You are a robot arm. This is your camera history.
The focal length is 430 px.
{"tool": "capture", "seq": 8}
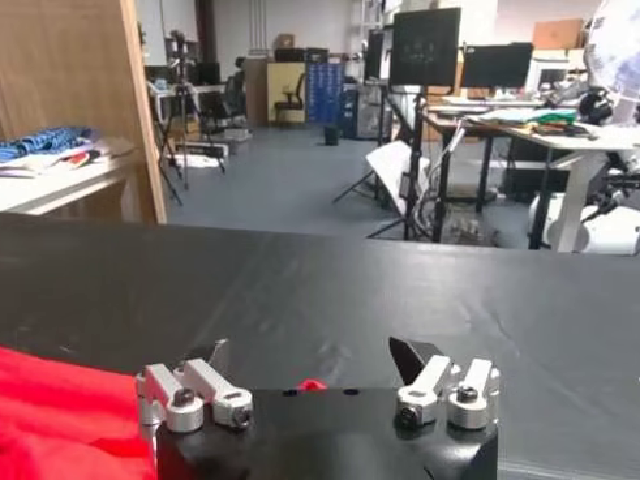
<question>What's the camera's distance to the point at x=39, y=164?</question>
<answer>about 91.5 cm</answer>
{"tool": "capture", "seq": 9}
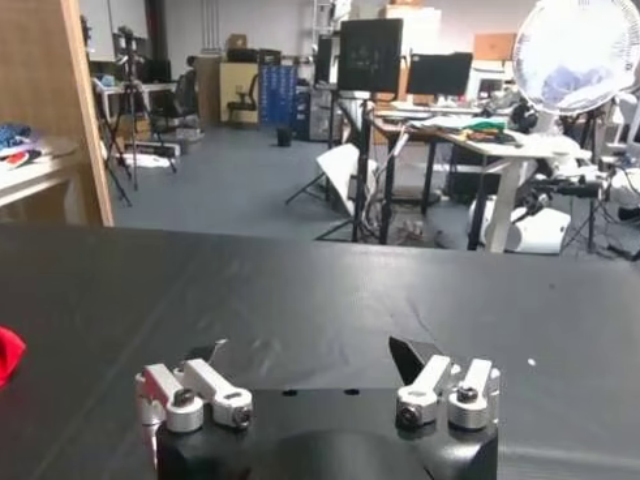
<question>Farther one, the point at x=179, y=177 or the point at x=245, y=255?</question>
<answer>the point at x=179, y=177</answer>
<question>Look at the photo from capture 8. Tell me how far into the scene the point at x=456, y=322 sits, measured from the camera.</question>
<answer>about 40.9 cm</answer>
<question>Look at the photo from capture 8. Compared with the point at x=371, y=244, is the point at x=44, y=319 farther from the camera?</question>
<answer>no</answer>
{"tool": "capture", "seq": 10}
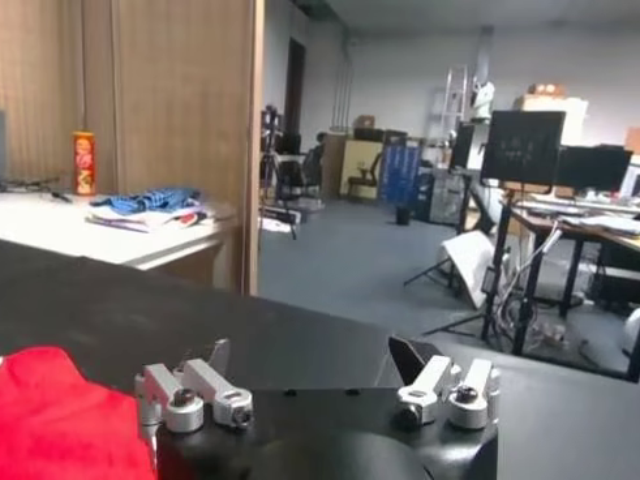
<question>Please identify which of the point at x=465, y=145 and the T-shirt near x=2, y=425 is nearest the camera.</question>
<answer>the T-shirt near x=2, y=425</answer>
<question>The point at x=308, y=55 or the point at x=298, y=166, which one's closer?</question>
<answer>the point at x=298, y=166</answer>
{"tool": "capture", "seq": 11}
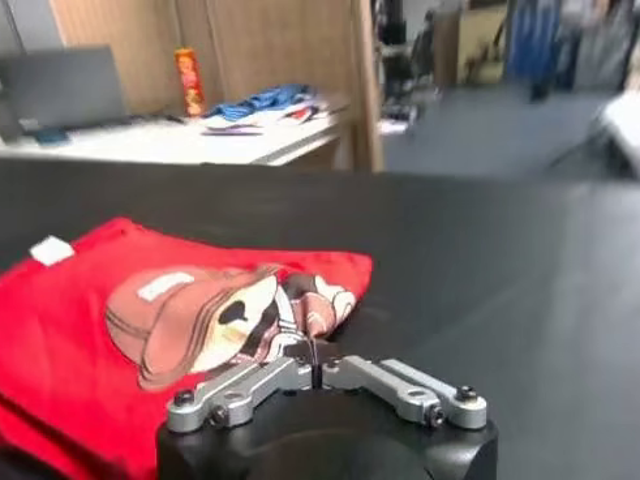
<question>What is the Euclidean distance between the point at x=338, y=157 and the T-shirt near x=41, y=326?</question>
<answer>about 104.8 cm</answer>
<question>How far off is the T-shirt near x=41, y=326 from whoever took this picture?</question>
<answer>about 24.1 cm</answer>
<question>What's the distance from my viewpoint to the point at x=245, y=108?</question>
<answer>about 106.7 cm</answer>
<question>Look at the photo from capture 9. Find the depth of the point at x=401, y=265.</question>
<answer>about 56.1 cm</answer>
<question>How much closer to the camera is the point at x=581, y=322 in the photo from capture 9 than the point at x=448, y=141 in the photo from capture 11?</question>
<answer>339.6 cm</answer>
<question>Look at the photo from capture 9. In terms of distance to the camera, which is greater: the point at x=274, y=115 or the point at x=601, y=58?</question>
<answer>the point at x=274, y=115</answer>
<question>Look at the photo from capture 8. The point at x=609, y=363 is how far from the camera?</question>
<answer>about 36.0 cm</answer>
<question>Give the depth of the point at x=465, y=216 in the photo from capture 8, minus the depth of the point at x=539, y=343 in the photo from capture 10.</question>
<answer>59.0 cm</answer>
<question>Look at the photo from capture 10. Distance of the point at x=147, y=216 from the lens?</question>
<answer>about 99.5 cm</answer>
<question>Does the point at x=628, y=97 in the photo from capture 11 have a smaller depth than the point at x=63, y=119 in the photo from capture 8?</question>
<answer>no</answer>
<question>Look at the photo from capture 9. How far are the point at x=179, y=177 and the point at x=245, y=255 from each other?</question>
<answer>about 377.2 cm</answer>
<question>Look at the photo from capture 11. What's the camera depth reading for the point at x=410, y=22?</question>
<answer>about 631.2 cm</answer>
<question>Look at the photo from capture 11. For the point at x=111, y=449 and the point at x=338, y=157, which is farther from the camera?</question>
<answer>the point at x=338, y=157</answer>
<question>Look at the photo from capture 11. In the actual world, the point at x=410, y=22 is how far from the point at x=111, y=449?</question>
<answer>about 706.3 cm</answer>
